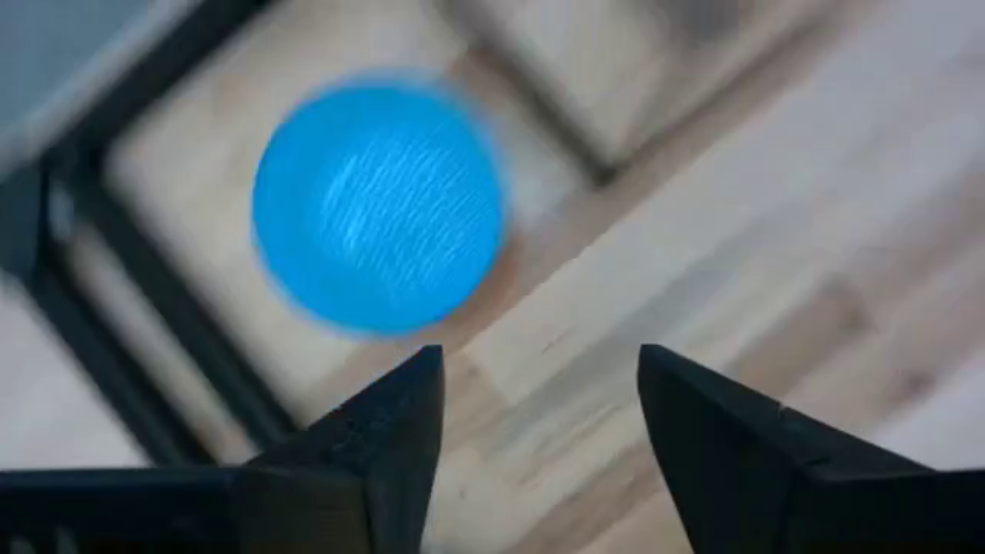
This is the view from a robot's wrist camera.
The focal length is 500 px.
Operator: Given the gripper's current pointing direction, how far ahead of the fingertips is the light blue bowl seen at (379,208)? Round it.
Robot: That'd be 15 cm.
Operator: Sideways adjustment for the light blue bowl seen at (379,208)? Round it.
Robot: Something like 7 cm left.
